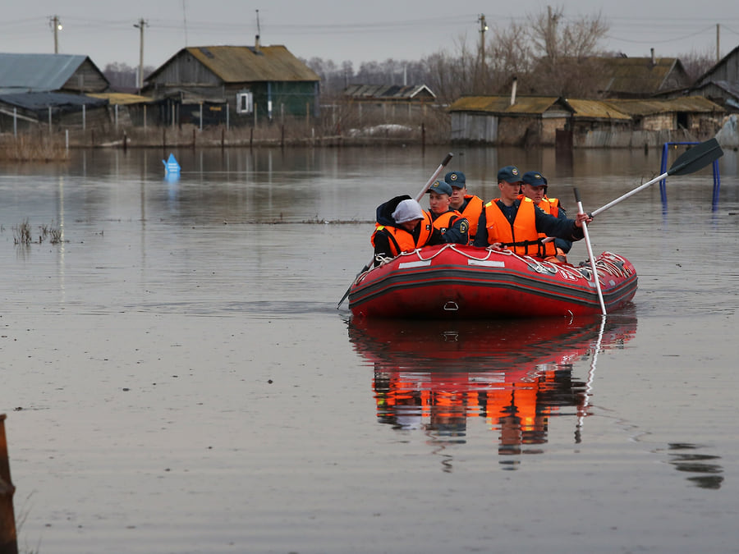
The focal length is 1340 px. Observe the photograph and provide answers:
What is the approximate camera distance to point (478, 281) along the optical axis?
1257cm

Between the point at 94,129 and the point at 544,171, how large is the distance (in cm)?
3864

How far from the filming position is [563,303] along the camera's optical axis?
1318 centimetres

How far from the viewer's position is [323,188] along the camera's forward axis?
125 ft

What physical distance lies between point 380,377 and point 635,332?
3.27m

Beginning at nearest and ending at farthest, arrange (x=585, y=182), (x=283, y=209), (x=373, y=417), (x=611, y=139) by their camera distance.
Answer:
(x=373, y=417)
(x=283, y=209)
(x=585, y=182)
(x=611, y=139)

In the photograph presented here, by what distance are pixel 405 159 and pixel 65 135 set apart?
22908 millimetres

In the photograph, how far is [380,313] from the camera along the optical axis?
13.3 meters

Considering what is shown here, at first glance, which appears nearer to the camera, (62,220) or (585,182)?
(62,220)

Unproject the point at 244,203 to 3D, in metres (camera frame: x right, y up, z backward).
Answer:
(-3.01, 1.78, -32.27)

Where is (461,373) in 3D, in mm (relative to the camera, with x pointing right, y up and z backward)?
(724, -754, -10466)

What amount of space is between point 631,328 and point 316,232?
11745mm

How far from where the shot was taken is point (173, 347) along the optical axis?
11844 millimetres

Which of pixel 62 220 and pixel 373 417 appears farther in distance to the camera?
pixel 62 220

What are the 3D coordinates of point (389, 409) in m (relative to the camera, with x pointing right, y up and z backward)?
(0.14, -0.90, -9.06)

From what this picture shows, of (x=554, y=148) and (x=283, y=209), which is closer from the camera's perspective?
(x=283, y=209)

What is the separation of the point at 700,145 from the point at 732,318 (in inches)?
125

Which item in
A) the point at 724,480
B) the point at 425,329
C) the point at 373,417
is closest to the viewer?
the point at 724,480

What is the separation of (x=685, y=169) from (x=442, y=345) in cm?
512

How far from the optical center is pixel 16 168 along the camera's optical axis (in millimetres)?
49604

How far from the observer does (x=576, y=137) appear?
77.8 meters

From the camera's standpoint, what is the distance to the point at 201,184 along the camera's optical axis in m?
40.7

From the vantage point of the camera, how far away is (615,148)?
76.0 m
